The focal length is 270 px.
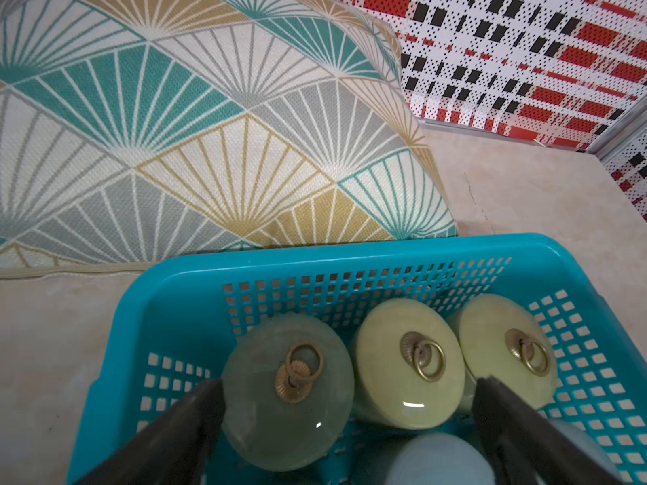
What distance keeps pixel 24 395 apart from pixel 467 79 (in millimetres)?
673

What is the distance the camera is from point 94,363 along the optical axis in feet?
0.778

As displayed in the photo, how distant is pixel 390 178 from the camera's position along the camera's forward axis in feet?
0.655

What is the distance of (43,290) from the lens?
26.0 cm

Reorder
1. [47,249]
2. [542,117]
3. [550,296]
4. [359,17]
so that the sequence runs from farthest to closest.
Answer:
[542,117] > [359,17] > [550,296] > [47,249]

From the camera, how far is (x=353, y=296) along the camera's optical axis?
0.753 feet

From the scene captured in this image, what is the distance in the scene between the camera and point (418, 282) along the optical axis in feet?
0.772

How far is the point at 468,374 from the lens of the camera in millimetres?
185

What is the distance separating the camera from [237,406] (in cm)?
15.8

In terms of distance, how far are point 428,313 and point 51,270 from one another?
0.251 m

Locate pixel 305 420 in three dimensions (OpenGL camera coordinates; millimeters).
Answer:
(-10, -93, -154)

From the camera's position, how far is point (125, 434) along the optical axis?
0.135 metres

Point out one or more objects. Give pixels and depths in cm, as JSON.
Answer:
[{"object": "grey-green canister", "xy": [286, 390], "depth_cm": 15.7}]

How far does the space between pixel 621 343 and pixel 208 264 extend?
1.029ft

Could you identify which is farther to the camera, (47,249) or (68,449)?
(68,449)

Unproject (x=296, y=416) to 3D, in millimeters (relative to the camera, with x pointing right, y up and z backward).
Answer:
(-14, -91, -155)

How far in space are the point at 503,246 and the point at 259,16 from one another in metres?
0.265

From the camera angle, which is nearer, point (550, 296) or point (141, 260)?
point (141, 260)
